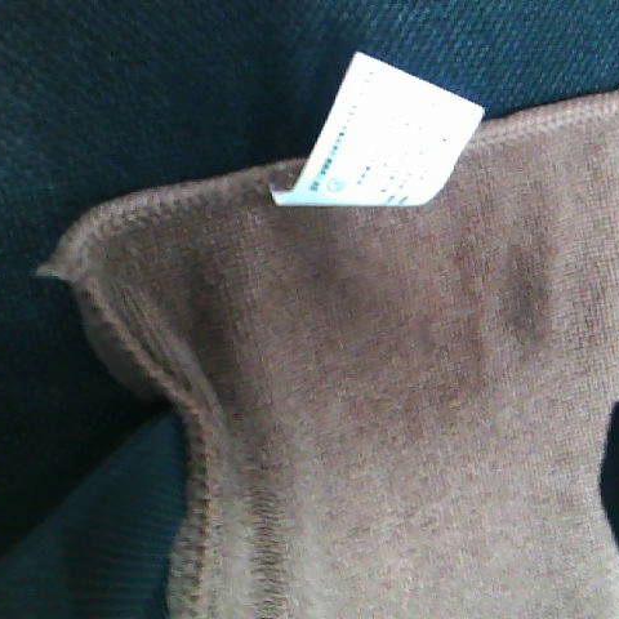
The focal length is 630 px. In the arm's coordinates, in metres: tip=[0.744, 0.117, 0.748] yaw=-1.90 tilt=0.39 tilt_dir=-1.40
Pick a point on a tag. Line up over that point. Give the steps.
Tag: pixel (374, 157)
Going straight down, the gripper lands at: (363, 412)
Error right in the picture ≈ 0.000 m
Error up in the picture ≈ 0.054 m
Picture right, in the arm's axes = (cos(yaw), sin(yaw)) = (cos(-1.90), sin(-1.90)) = (-0.323, -0.946)
Picture up, in the arm's axes = (-sin(yaw), cos(yaw)) = (0.946, -0.323)
Move = error right × picture right + error up × picture up = 0.000 × (-0.323, -0.946) + 0.054 × (0.946, -0.323) = (0.051, -0.017) m
New position = tip + move = (0.744, 0.117) + (0.051, -0.017) = (0.795, 0.100) m
Distance to move = √(0.051² + (-0.017)²) = 0.054 m
Lined up before the move (within 0.02 m)? 0.054 ≥ 0.02, so no
